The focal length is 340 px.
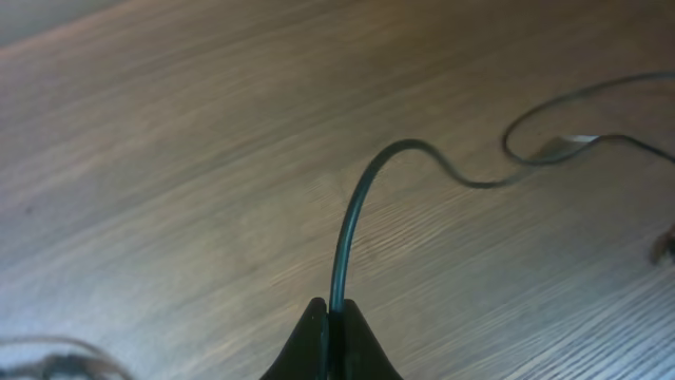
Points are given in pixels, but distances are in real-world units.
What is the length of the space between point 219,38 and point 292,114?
4.77 inches

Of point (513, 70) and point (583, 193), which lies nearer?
point (583, 193)

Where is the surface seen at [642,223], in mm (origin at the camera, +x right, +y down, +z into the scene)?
(278, 31, 305)

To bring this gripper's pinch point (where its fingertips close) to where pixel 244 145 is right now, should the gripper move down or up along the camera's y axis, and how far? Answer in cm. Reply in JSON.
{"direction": "up", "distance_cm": 7.6}

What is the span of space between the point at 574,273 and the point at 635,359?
0.074 metres

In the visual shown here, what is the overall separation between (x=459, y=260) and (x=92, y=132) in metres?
0.359

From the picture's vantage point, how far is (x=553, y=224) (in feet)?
0.994

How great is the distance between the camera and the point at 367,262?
11.44 inches

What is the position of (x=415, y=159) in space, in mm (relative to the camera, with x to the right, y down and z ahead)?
(76, -27, 320)

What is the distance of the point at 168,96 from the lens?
337mm

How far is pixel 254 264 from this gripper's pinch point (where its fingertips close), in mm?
207

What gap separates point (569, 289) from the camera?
0.286m

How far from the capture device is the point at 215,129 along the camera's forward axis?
32.7 cm

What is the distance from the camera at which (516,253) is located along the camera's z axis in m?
0.295

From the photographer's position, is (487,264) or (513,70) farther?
(513,70)

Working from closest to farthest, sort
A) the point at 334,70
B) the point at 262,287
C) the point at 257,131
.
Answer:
the point at 262,287 < the point at 257,131 < the point at 334,70

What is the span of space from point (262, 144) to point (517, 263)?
251 mm

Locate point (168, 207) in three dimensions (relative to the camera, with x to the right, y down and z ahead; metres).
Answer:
(-0.147, 0.016, 0.303)

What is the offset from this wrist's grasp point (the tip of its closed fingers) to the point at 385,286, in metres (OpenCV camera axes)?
(0.043, 0.046, 0.190)

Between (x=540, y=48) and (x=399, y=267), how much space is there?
11.14 inches

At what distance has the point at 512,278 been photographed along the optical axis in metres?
0.288

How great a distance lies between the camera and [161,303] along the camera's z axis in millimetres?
278

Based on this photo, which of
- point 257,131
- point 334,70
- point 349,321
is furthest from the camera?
point 334,70

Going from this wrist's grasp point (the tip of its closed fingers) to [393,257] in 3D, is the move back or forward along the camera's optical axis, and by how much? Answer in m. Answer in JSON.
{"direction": "forward", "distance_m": 0.198}

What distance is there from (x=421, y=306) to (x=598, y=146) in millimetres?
235

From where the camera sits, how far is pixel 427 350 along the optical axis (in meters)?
0.270
